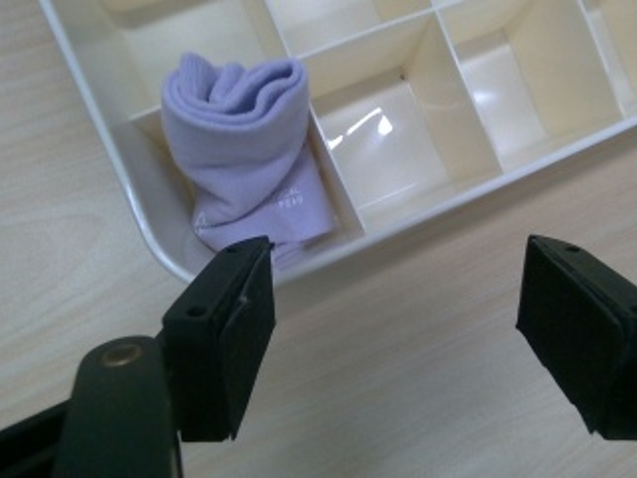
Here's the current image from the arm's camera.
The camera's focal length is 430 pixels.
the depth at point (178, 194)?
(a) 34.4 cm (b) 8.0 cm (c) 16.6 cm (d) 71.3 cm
(c) 16.6 cm

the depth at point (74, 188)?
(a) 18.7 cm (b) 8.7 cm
(a) 18.7 cm

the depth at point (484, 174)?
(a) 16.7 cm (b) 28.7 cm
(a) 16.7 cm

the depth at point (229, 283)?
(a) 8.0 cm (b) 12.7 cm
(a) 8.0 cm

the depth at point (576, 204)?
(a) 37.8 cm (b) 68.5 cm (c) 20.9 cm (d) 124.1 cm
(c) 20.9 cm

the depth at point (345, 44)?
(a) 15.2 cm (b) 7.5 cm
(a) 15.2 cm

